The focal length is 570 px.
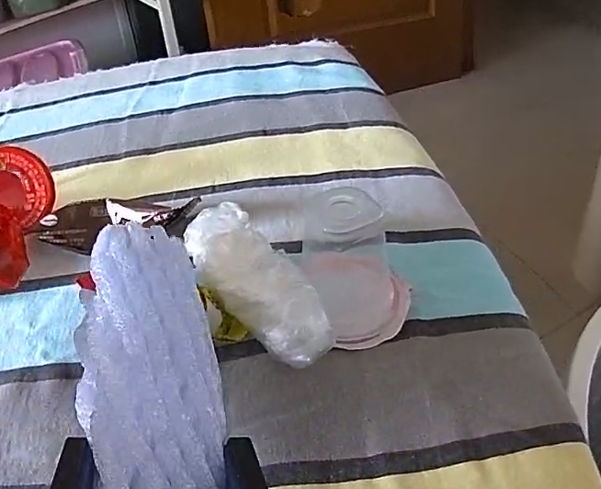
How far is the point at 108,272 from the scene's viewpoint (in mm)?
125

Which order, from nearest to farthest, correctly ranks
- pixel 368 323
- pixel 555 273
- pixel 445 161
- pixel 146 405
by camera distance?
1. pixel 146 405
2. pixel 368 323
3. pixel 555 273
4. pixel 445 161

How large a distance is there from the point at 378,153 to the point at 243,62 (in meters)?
0.157

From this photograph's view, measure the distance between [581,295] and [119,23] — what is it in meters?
1.176

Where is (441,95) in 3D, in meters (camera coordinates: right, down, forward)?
(0.407, -0.415, 1.517)

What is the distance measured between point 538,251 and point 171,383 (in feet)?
3.361

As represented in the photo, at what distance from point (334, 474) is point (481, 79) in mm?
1659

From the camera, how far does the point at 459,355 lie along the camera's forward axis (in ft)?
0.638

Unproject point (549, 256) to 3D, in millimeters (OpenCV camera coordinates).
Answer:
(476, 10, 1001)

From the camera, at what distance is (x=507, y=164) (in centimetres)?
124.1

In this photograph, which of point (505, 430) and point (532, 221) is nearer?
point (505, 430)

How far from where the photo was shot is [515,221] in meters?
1.080

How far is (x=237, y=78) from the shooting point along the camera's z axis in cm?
38.3

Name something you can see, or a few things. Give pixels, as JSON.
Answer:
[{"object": "clear cup", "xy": [345, 223]}, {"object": "foam net sleeve", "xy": [153, 361]}]

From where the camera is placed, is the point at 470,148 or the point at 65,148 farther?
the point at 470,148

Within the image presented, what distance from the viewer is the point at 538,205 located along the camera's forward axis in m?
1.126

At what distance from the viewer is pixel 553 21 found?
2170 mm

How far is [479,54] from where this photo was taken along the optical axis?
1771 millimetres
